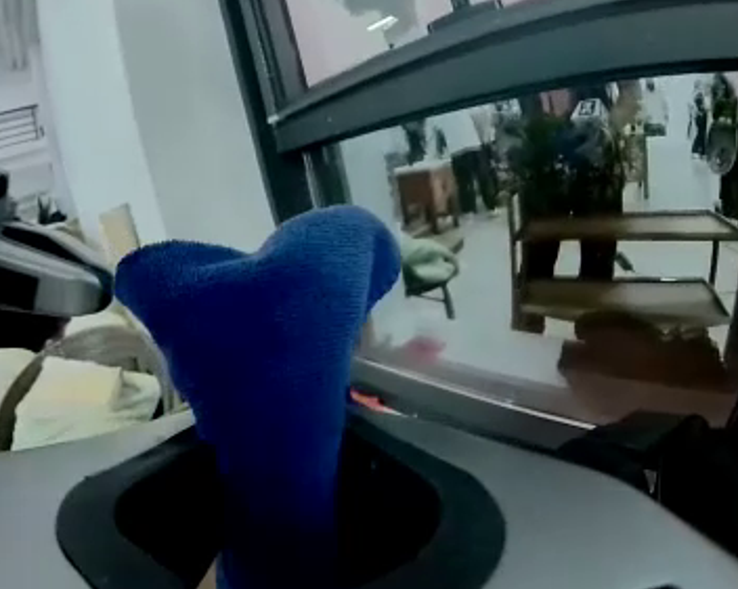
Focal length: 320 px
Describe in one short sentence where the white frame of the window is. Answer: The window's frame is dark grey or black rather than white, and it runs across the upper right of the photo.
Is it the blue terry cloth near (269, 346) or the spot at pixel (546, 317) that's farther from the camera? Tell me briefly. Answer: Farther: the spot at pixel (546, 317)
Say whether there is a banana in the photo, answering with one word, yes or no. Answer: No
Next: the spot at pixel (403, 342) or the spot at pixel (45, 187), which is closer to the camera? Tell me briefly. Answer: The spot at pixel (403, 342) is closer to the camera.
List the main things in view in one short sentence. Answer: A blue fabric item, a dark-framed window, a shelf unit seen through the glass, and pale yellowish material at the left are in view.
